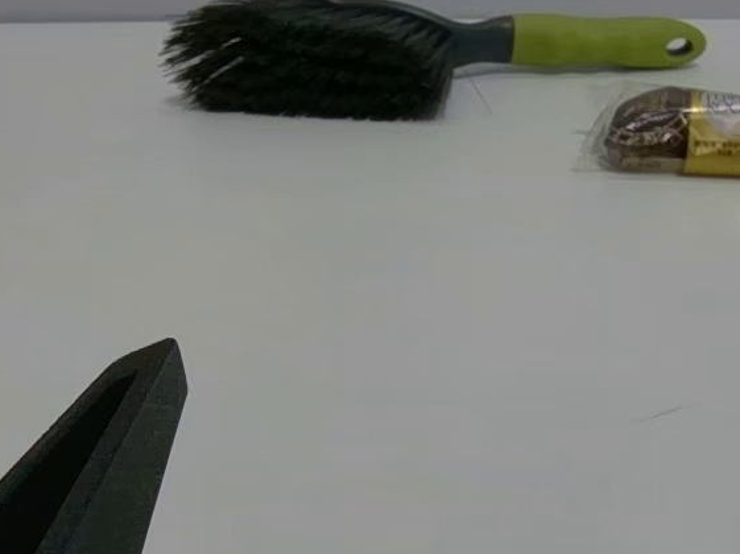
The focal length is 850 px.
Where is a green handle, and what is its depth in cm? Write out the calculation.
Position in the image: (561, 40)
Edges: (515, 39), (706, 44)
Span in the image = √((706 − 515)² + (44 − 39)²) = 191 px
Physical span ≈ 11.4 cm
Distance from the camera = focal length × physical span ÷ span in the image = 850 × 11.4 ÷ 191 = 50.7 cm
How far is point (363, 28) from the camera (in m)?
0.43
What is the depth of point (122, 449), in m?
0.10
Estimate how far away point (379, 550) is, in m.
0.24
